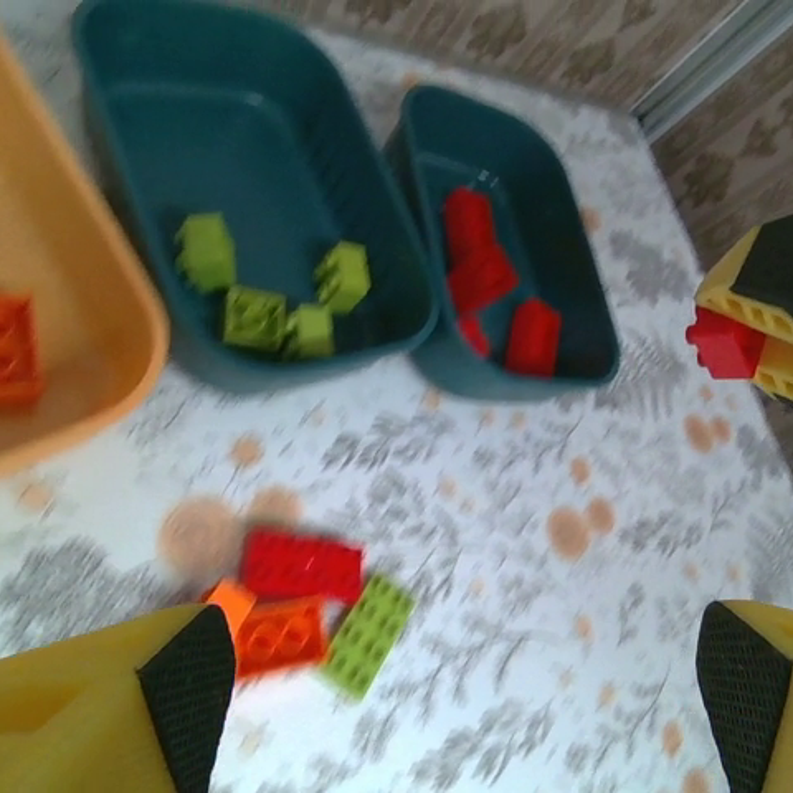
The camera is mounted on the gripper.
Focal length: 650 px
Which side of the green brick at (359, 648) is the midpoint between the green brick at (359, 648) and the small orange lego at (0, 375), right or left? Left.
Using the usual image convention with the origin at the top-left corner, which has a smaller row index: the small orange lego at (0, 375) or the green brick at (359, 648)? The small orange lego.
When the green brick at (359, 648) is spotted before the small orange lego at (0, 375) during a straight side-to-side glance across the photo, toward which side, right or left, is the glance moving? Left.
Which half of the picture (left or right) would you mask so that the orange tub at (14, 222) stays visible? Right.
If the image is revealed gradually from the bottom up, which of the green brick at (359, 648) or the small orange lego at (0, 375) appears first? The green brick.
